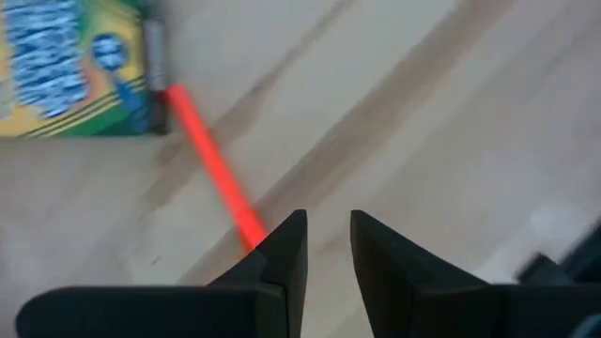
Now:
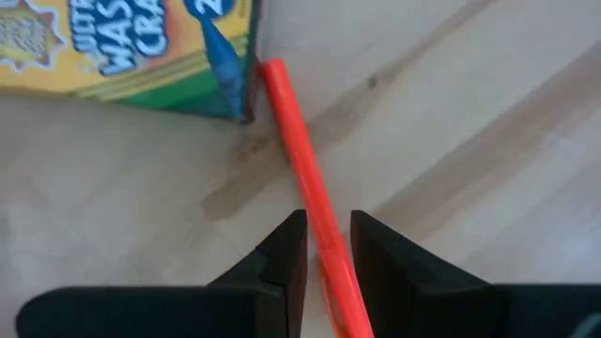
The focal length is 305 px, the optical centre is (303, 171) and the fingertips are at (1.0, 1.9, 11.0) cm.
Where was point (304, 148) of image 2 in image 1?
[208, 149]
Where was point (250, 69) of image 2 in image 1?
[150, 99]
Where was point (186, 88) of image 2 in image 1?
[105, 119]
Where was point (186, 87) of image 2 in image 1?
[105, 119]
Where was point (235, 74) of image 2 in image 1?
[138, 105]
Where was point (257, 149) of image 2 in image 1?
[177, 153]
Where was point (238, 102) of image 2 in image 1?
[146, 124]
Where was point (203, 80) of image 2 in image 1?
[116, 112]
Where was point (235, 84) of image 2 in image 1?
[140, 111]
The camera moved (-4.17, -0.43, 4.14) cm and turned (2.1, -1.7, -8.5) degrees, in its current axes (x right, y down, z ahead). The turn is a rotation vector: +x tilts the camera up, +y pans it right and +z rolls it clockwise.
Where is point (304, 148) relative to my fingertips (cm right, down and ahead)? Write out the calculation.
Match in image 1: (208, 149)
Lens distortion: small
Corrected for the turn = (208, 149) rotated by (-2.1, 1.7, 8.5) degrees = (221, 147)
Parallax in x = 221 - 304 = -83 px
Pixels from centre = 221 - 303 = -82 px
Depth = (focal length × move right - pixels from centre × move ahead) / parallax = (305 × (-4.17) - (-82) × 4.14) / (-83) = (-1271.85 - (-339.48)) / (-83) = -932.37 / (-83) = 11.2 cm
Right of the camera = (x - centre x) × depth / focal length = (304 - 303) × 11.2 / 305 = 0.0 cm
Down from the camera = (y - centre y) × depth / focal length = (148 - 171) × 11.2 / 305 = -0.8 cm
From the fingertips = (right, down, depth) - fingertips = (0.0, -0.8, 11.2) - (1.0, 1.9, 11.0) = (-1.0, -2.7, 0.2) cm
Would closing now pinch that exact spot? no
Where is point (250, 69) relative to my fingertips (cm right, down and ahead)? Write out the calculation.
Match in image 1: (150, 99)
Lens distortion: small
Corrected for the turn = (150, 99) rotated by (-2.1, 1.7, 8.5) degrees = (174, 91)
Parallax in x = 174 - 250 = -76 px
Pixels from centre = 174 - 303 = -129 px
Depth = (focal length × move right - pixels from centre × move ahead) / parallax = (305 × (-4.17) - (-129) × 4.14) / (-76) = (-1271.85 - (-534.06)) / (-76) = -737.79 / (-76) = 9.7 cm
Right of the camera = (x - centre x) × depth / focal length = (250 - 303) × 9.7 / 305 = -1.7 cm
Down from the camera = (y - centre y) × depth / focal length = (69 - 171) × 9.7 / 305 = -3.2 cm
From the fingertips = (right, down, depth) - fingertips = (-1.7, -3.2, 9.7) - (1.0, 1.9, 11.0) = (-2.7, -5.1, -1.3) cm
Would closing now pinch that exact spot? no
